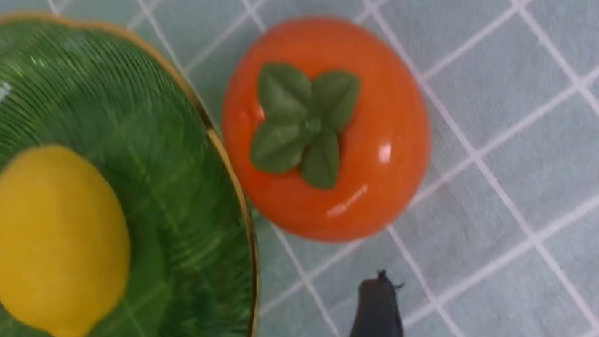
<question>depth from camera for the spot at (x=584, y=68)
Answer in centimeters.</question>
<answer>25.5 cm</answer>
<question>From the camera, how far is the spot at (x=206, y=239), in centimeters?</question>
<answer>32.5 cm</answer>
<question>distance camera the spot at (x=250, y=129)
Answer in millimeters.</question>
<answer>254 mm</answer>
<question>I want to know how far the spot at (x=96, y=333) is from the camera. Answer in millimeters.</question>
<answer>356 mm</answer>
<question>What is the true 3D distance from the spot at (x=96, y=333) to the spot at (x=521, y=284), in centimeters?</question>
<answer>22.3 cm</answer>
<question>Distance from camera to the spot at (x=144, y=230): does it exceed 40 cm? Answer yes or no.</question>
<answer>No</answer>
